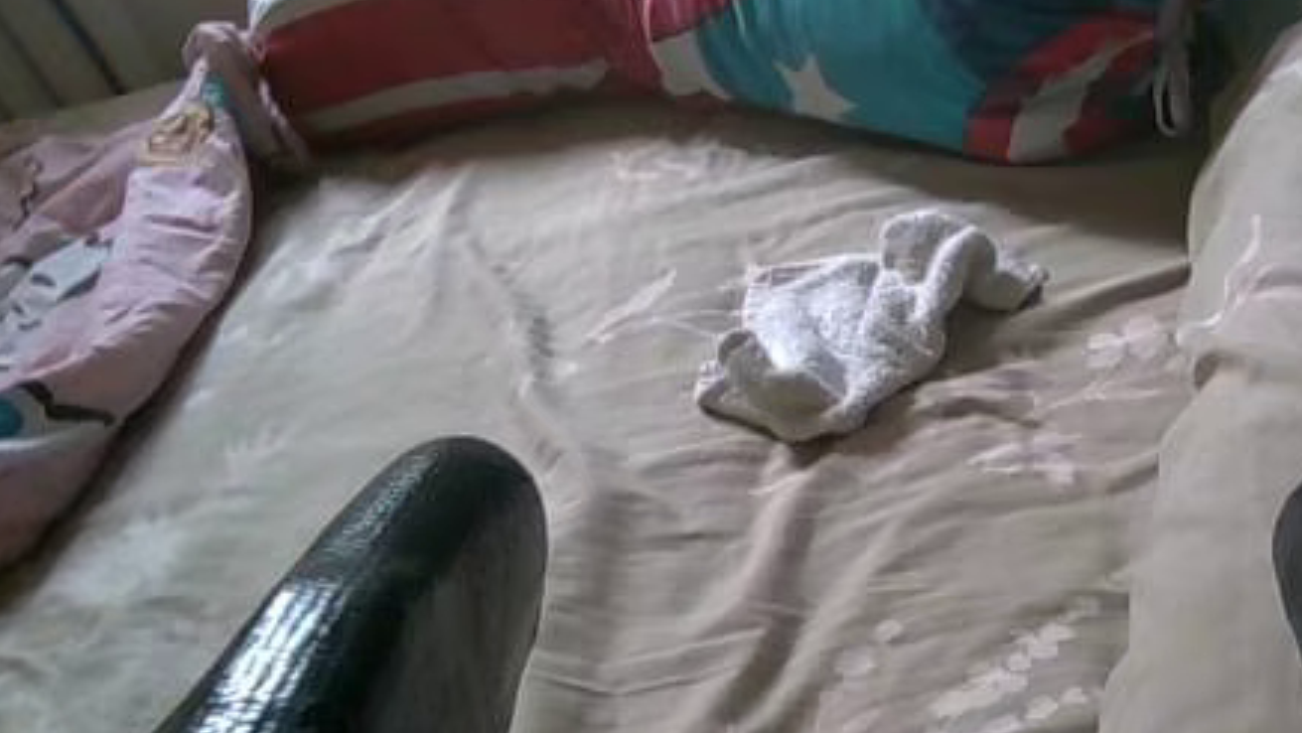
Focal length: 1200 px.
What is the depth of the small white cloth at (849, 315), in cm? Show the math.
Real size ≈ 16.8 cm
Edges: (721, 412), (969, 226)
Size in the image = √((969 − 721)² + (412 − 226)²) = 310 px
Depth = focal length × real size / size in the image = 1200 × 16.8 / 310 = 65.0 cm
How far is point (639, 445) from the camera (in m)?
0.626
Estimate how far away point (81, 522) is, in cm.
69.7
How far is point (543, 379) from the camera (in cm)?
69.9
